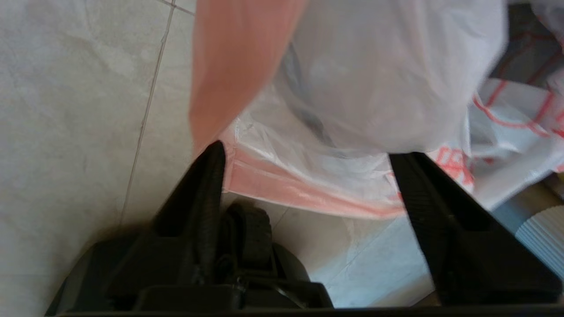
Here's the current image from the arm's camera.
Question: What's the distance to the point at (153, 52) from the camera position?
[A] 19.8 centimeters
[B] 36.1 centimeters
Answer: [B]

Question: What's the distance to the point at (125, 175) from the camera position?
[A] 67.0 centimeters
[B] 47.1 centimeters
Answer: [B]

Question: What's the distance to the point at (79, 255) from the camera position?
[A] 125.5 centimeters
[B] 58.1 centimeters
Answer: [B]

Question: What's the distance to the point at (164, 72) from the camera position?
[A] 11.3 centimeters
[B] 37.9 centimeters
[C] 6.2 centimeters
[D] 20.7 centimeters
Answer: [B]

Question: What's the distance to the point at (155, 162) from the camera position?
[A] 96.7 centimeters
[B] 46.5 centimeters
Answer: [B]

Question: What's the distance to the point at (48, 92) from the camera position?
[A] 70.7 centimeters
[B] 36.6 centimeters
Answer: [B]

